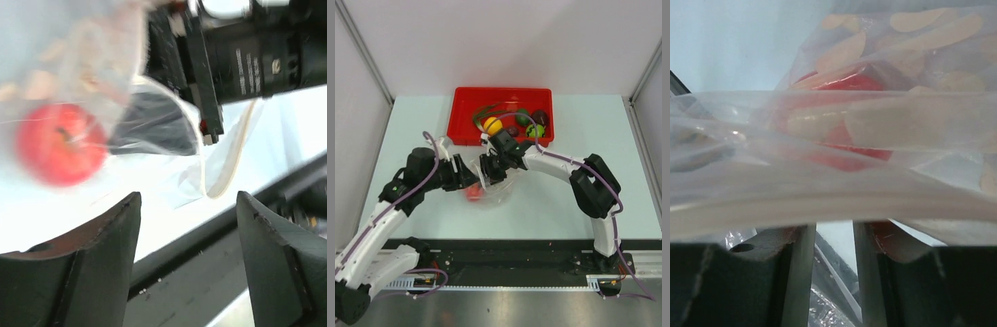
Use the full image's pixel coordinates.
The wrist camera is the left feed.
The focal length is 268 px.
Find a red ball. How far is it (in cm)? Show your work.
Location: (60, 144)
Edge pixels: (36, 109), (86, 179)
Apparent size = sqrt((86 - 36)^2 + (179 - 109)^2) = 86 px
Physical size ≈ 8.6 cm
Depth = focal length * physical size / apparent size = 268 * 8.6 / 86 = 26.8 cm
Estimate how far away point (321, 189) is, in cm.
56.8
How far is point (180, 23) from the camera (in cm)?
14.8
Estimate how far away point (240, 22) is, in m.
0.159
